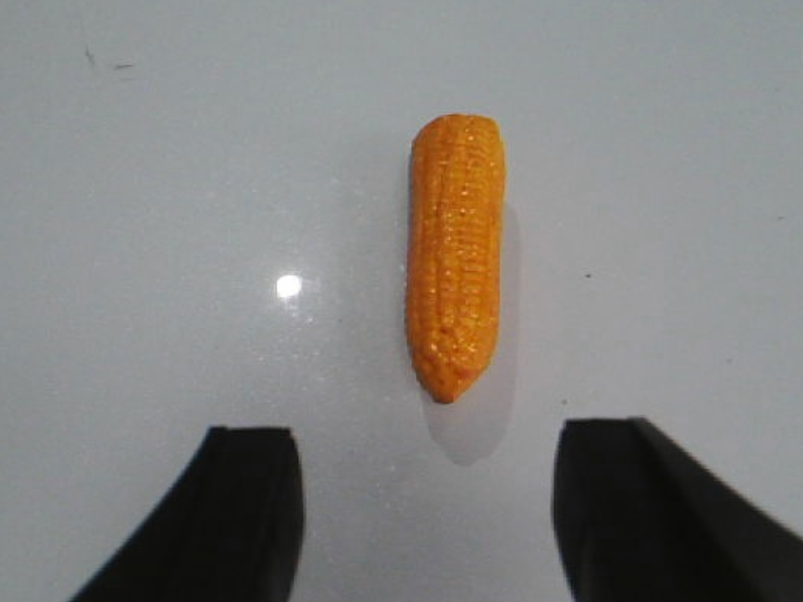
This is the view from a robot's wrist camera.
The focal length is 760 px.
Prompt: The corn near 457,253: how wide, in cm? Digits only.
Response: 3.9

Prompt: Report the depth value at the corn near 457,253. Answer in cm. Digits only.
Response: 30.9

